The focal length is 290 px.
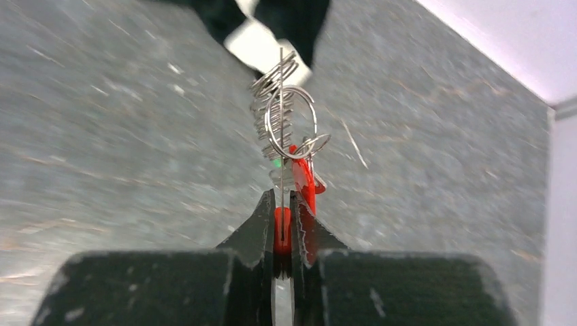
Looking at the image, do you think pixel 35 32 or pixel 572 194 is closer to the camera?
pixel 35 32

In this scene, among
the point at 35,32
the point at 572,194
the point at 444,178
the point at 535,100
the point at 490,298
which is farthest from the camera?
the point at 535,100

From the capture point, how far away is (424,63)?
46.9cm

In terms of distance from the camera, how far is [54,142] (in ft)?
0.86

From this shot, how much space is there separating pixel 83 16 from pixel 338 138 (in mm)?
307

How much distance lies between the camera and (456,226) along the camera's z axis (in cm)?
40.9

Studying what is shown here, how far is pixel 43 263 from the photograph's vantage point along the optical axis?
238 millimetres

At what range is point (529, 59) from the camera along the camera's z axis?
539 mm

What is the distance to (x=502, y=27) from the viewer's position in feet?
1.68

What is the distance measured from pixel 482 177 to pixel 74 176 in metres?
0.53

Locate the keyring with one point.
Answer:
[282,227]

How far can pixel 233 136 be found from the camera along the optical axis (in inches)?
12.73

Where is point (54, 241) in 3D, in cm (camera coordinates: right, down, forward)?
(-19.5, 6.5, 24.4)

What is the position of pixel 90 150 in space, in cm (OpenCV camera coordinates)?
(-18.3, -1.3, 27.1)

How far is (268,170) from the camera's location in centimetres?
32.8

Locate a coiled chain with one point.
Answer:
(286, 115)

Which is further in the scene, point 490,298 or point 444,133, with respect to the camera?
point 444,133

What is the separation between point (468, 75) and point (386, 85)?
0.621 ft

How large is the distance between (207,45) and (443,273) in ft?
1.18
